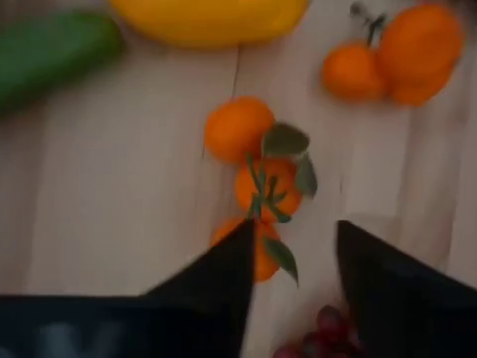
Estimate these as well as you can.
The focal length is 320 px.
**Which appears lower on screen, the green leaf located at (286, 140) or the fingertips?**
The fingertips

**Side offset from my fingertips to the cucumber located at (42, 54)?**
Left 133 mm

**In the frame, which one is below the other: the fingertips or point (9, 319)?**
Point (9, 319)

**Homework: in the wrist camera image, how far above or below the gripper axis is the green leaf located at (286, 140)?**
Up 17 mm

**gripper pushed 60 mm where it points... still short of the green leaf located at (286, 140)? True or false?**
True

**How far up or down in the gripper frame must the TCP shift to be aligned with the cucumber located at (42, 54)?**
Up 61 mm

